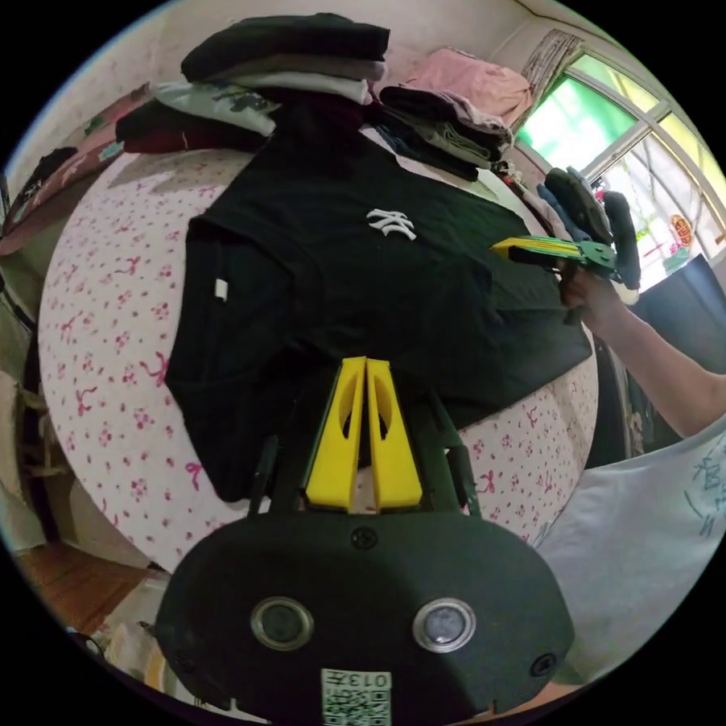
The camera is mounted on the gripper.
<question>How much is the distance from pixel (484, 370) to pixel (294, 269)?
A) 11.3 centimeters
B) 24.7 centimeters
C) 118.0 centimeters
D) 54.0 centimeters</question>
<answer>B</answer>
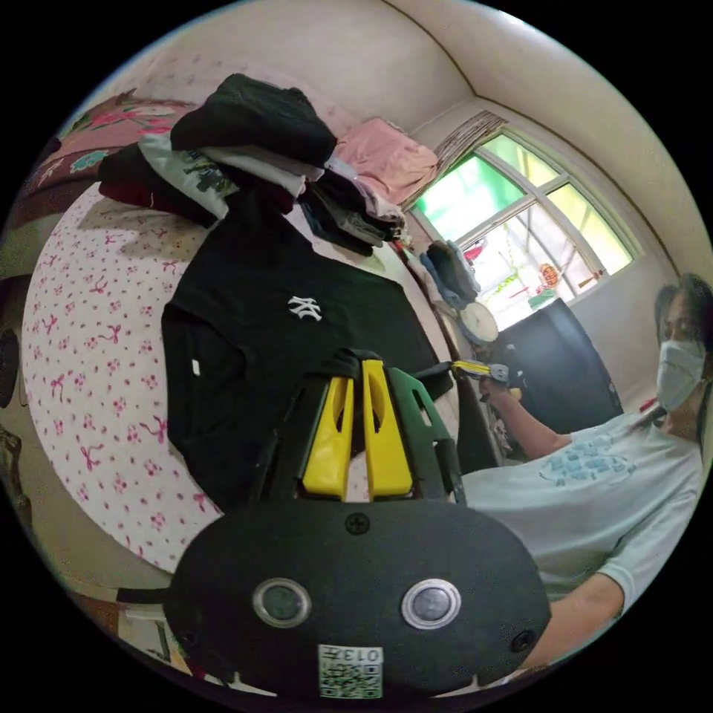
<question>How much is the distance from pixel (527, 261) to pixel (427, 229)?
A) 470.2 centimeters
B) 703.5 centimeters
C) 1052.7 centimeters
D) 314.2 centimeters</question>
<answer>D</answer>
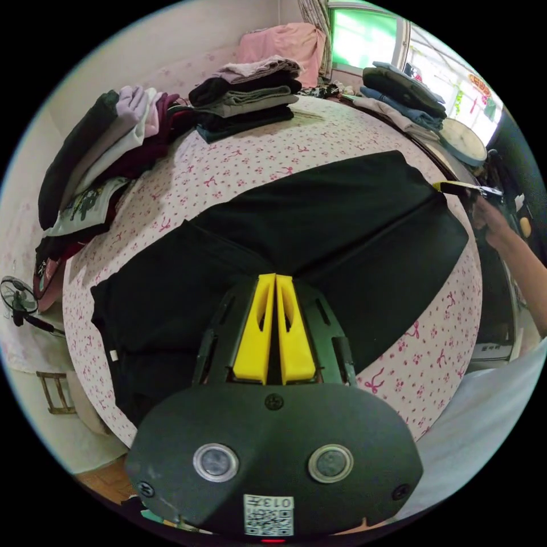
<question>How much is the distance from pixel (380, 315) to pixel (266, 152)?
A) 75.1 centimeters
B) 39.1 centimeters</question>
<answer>B</answer>
